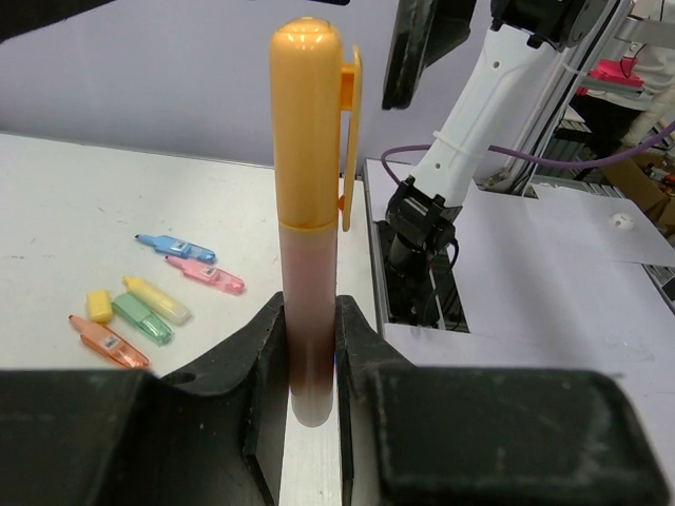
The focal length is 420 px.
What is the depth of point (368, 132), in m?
0.784
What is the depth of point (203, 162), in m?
0.737
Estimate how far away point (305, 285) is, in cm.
10.9
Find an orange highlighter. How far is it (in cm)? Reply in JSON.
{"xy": [314, 84], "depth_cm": 8.0}
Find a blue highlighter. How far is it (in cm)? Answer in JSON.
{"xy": [165, 245], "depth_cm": 56.6}
